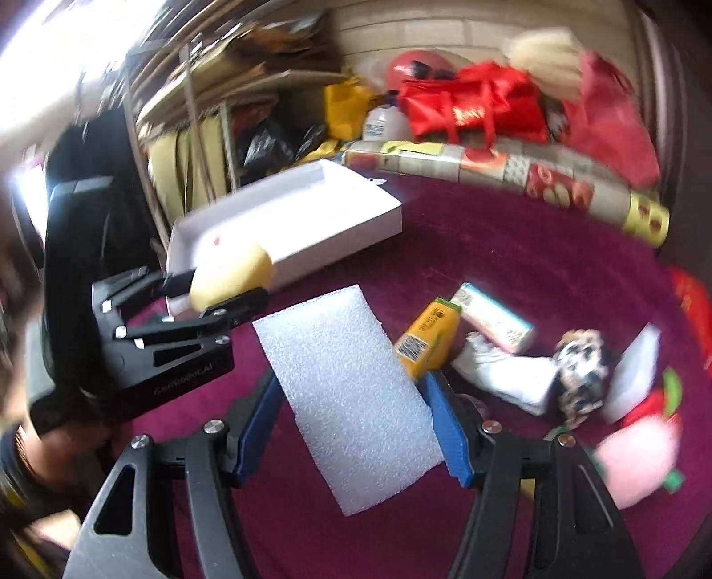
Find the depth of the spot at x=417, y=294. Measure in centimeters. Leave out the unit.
28.5

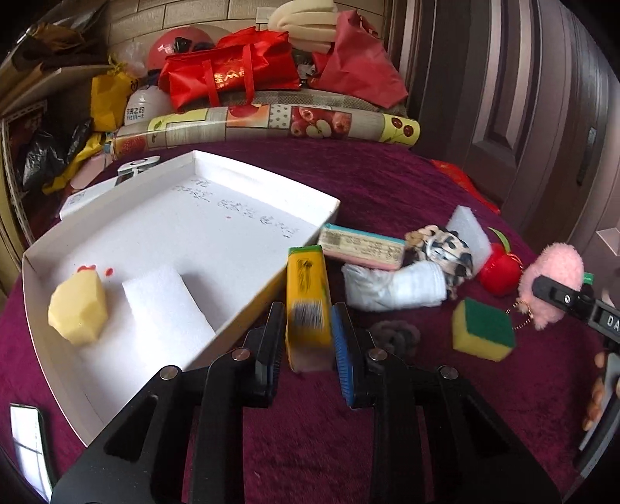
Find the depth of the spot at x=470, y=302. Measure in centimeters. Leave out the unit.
17.2

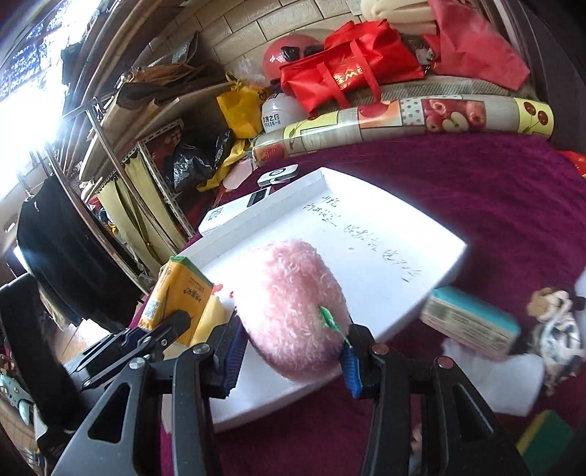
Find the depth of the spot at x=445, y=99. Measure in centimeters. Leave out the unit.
33.4

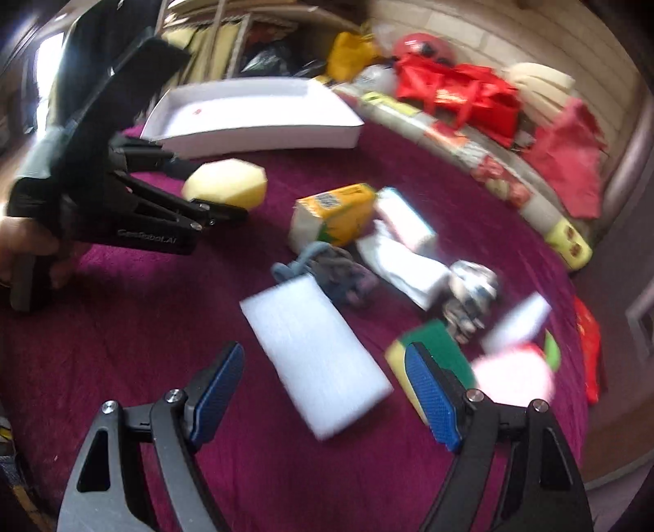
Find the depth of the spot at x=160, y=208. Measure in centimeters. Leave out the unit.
10.8

